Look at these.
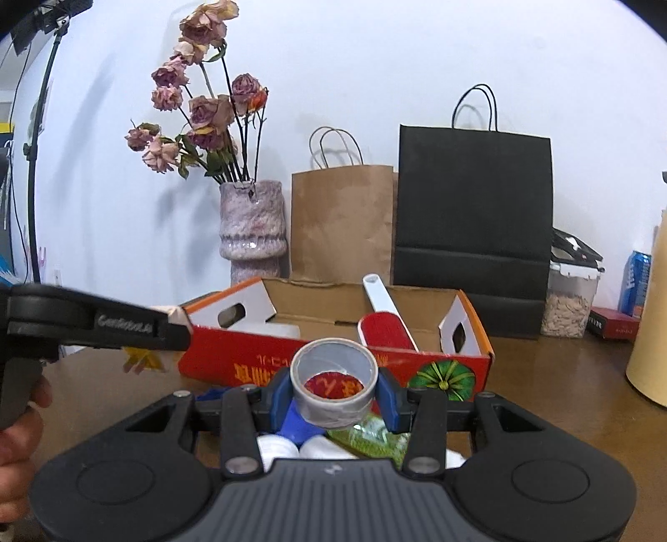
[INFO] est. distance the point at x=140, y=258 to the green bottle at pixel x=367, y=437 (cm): 91.6
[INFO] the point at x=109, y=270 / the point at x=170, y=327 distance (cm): 105.5
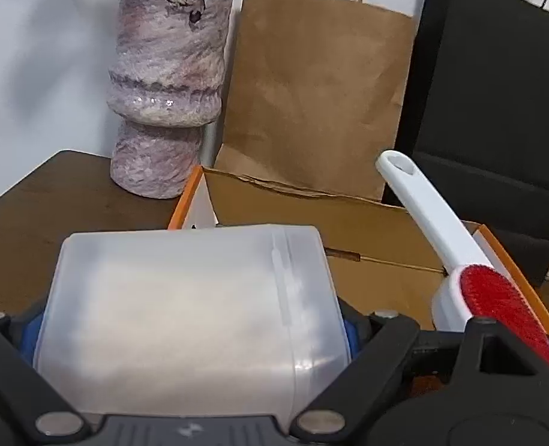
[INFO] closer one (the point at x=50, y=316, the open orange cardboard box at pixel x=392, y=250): point at x=50, y=316
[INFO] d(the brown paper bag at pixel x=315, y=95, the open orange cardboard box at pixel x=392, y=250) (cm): 19.5
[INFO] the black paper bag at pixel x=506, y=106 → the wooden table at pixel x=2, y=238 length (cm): 55.0
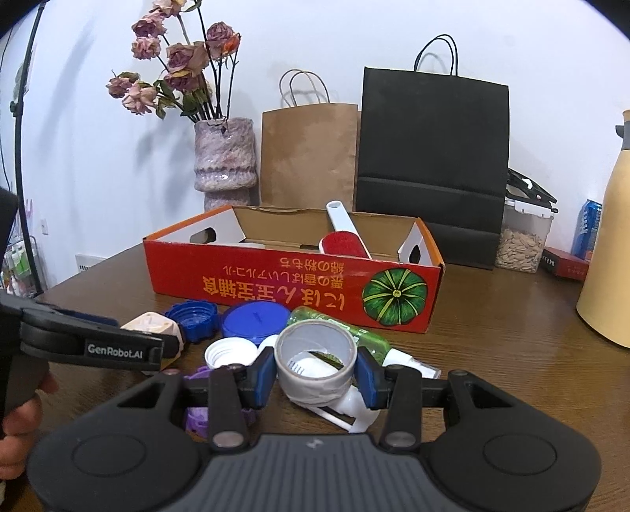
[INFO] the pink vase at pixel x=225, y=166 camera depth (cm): 51.3
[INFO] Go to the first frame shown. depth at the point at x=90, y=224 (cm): 89.4
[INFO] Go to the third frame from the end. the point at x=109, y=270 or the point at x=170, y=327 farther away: point at x=109, y=270
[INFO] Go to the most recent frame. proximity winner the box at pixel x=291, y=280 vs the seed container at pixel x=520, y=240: box
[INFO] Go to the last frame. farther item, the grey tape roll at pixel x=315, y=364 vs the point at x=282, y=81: point at x=282, y=81
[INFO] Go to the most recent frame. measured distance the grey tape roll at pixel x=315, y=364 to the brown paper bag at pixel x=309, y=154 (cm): 46.2
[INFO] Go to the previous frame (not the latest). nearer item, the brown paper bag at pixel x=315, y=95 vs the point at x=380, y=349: point at x=380, y=349
